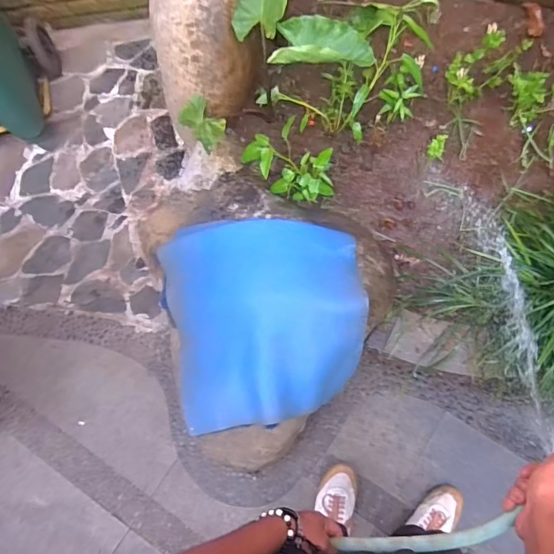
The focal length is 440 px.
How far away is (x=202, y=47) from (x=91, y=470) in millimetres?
1261

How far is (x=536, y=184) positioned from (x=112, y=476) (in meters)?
1.604

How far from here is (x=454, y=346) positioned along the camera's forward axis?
1.163m

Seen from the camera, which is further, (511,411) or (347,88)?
(347,88)

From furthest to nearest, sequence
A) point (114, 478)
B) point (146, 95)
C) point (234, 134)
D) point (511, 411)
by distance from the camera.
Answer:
point (146, 95) > point (234, 134) > point (114, 478) > point (511, 411)

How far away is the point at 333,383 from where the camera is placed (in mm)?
1094

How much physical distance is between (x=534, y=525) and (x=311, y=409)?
0.670 meters

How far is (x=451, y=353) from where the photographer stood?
1.165 metres

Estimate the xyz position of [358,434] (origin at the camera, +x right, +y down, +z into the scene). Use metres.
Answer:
(0.248, 0.476, 1.269)

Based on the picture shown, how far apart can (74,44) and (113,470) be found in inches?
65.60

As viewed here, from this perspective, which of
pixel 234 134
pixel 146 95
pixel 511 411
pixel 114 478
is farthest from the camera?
pixel 146 95

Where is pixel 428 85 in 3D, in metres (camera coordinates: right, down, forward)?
(0.520, -0.646, 1.507)

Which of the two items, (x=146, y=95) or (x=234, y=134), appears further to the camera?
(x=146, y=95)

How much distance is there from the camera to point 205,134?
130.9 centimetres

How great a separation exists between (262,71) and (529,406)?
1.287m

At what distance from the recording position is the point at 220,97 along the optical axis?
1364 mm

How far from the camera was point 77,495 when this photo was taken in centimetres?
133.4

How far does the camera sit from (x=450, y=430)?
4.068 feet

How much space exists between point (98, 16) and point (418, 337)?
178.1 centimetres

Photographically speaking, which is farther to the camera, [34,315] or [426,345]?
[34,315]

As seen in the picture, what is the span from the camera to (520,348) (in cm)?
109.3

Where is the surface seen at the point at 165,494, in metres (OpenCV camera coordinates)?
(-0.325, 0.643, 1.287)

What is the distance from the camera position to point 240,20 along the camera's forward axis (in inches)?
50.85
